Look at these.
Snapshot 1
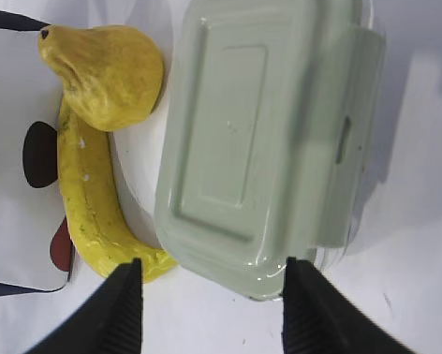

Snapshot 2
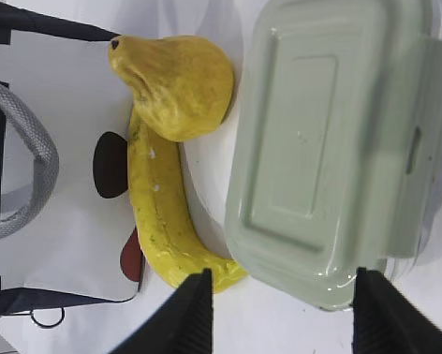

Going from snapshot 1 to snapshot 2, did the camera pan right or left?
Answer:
Left.
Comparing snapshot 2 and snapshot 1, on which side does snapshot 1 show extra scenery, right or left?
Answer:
Right.
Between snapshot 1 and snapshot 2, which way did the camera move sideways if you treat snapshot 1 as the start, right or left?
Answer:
Left.
